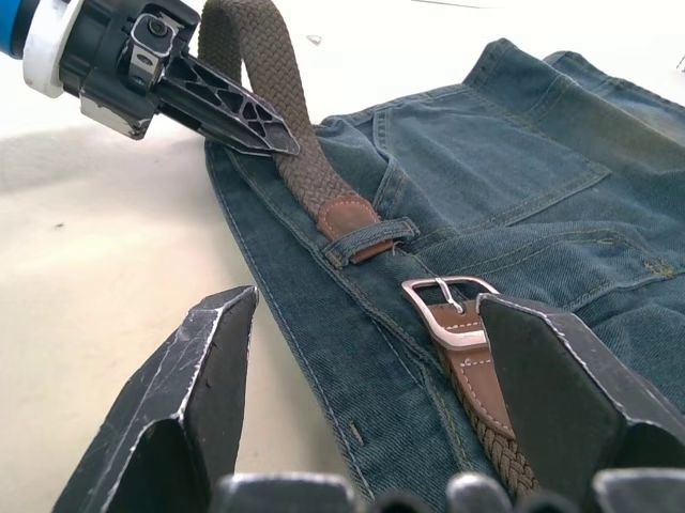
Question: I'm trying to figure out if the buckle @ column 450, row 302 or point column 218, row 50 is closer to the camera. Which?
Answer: The buckle @ column 450, row 302

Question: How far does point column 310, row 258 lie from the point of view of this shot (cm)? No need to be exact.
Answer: Approximately 20 centimetres

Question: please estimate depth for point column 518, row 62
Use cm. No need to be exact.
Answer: Approximately 39 centimetres

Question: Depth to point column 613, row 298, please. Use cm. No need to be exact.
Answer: Approximately 21 centimetres

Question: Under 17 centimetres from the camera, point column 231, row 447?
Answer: Yes

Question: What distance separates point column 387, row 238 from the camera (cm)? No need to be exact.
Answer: Approximately 21 centimetres

